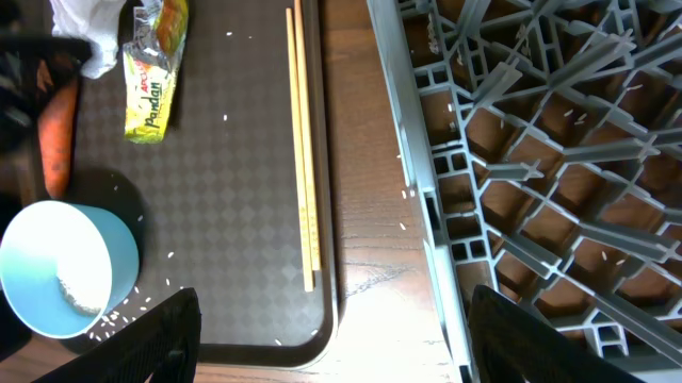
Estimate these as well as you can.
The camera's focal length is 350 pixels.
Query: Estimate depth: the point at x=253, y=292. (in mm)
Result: 308 millimeters
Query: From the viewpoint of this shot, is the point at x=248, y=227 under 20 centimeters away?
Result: no
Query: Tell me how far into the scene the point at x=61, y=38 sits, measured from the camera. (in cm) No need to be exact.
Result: 30 centimeters
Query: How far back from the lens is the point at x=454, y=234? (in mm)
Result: 266 millimeters
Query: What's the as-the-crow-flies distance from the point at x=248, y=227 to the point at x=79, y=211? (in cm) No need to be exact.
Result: 14 centimeters
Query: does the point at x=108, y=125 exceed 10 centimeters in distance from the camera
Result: yes
